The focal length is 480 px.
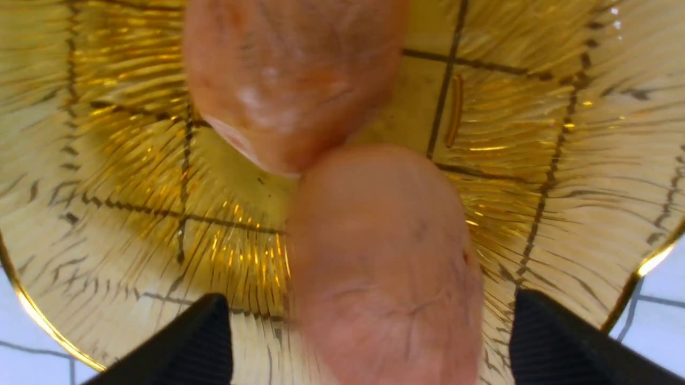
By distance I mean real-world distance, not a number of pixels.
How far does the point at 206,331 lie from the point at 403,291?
0.174 ft

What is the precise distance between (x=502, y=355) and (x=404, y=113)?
115 mm

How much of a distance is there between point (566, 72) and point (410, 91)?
57 millimetres

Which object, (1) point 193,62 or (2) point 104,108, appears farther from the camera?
(2) point 104,108

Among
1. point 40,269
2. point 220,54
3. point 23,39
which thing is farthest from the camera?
point 40,269

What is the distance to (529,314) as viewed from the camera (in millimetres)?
106

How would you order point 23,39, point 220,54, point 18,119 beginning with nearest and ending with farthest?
point 220,54
point 23,39
point 18,119

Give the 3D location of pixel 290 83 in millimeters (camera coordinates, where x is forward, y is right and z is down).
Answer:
(134, -17, -32)

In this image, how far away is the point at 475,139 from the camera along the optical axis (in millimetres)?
189

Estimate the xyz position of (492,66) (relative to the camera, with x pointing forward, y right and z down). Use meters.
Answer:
(0.180, 0.052, -0.050)

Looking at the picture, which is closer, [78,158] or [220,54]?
[220,54]

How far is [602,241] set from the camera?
0.199 meters

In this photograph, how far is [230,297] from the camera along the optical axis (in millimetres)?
211

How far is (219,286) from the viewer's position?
21.0 centimetres

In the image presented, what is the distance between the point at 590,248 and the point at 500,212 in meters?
0.041

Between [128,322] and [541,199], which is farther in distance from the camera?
[128,322]

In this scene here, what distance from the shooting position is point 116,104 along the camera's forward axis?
0.186 meters

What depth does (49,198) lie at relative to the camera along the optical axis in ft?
0.666

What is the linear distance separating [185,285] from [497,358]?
0.140 m

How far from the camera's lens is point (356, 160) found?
142 mm

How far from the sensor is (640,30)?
17.3 cm

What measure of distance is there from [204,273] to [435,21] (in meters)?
0.138

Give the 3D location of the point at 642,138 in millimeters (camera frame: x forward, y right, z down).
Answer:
(185, 110, -24)
